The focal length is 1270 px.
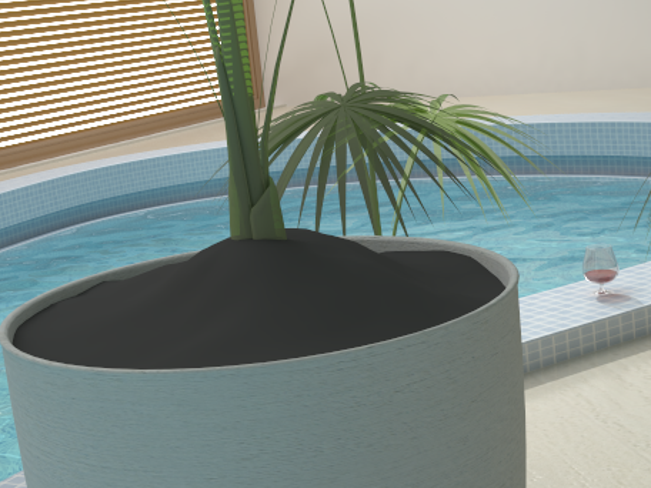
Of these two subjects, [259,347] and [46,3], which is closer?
[259,347]

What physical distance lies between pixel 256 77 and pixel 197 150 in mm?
3490

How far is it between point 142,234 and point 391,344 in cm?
605

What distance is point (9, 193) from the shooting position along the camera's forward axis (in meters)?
7.26

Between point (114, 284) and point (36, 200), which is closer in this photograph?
point (114, 284)

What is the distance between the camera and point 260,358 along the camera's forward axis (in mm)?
1369

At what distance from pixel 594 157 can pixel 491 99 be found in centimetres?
263

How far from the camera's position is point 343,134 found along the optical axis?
6.96 ft

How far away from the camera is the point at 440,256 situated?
1.79 meters

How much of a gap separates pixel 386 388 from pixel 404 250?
0.54m

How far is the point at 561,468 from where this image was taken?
2.63 meters

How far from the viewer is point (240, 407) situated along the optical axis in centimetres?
132

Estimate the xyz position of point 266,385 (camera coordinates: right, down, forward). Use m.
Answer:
(-0.06, 0.15, 1.31)

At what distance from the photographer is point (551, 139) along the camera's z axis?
7.70 meters

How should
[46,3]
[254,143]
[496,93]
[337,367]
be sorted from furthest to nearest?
[496,93], [46,3], [254,143], [337,367]

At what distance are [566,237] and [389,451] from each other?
4.78m

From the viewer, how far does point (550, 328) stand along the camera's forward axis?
3348 mm

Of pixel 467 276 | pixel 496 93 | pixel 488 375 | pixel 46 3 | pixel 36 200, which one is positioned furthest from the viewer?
pixel 496 93

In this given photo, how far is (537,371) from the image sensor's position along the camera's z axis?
3.27 meters

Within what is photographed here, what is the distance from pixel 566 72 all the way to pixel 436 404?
902 cm

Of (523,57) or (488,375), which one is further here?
(523,57)

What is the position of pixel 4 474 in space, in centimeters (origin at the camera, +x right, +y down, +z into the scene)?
(-93, 67, 365)

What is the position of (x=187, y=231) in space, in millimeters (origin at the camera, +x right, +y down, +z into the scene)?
(-790, -70, 7219)
